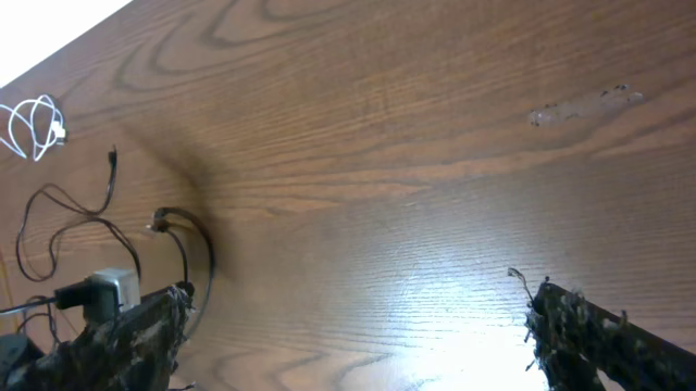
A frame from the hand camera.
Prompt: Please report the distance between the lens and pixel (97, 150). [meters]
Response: Roughly 0.584 m.

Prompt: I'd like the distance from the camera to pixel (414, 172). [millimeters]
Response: Roughly 363 mm.

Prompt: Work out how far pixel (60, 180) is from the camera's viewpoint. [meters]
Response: Roughly 0.642 m.

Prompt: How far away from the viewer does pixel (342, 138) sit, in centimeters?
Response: Roughly 39.4 cm.

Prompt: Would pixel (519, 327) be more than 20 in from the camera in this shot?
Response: No.

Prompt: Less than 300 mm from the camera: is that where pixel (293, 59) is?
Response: No.

